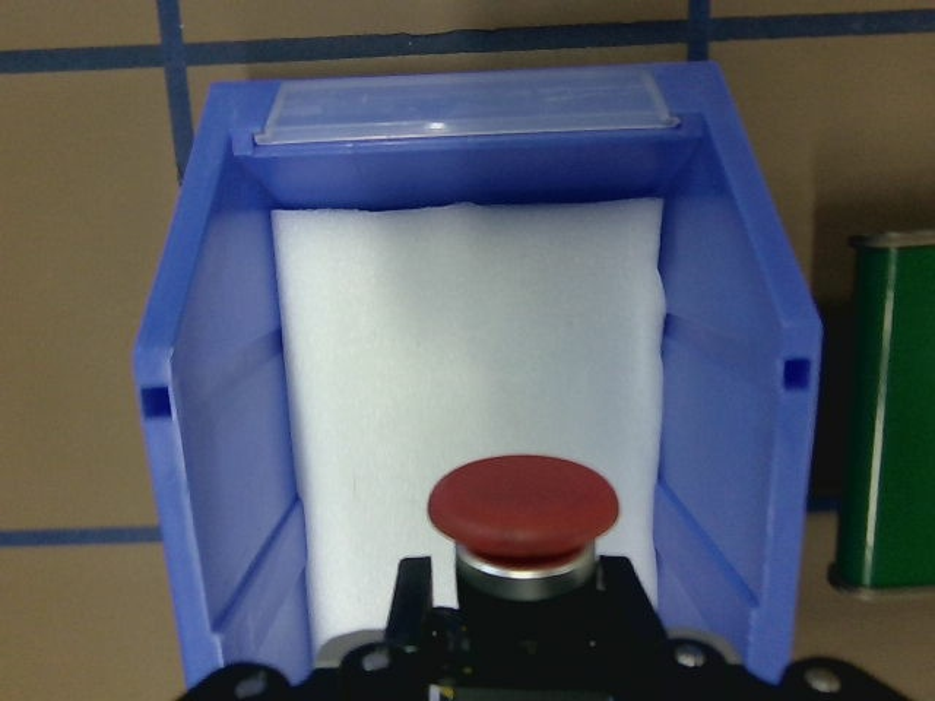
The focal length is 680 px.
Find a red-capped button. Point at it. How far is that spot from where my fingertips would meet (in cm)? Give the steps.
Where the fingertips would meet: pixel (523, 596), depth ≈ 16.0 cm
Red-capped button: pixel (512, 507), depth ≈ 14.0 cm
Ahead = object depth − fingertip depth = 14.0 − 16.0 = -2.0 cm
Right of the fingertips ≈ -0.4 cm
Down from the fingertips ≈ -2.6 cm
Distance = √(ahead² + right² + down²) = √((-2.0)² + (-0.4)² + (-2.6)²) = 3.3 cm
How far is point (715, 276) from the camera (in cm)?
24.6
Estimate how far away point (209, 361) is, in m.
0.23
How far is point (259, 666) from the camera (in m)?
0.11
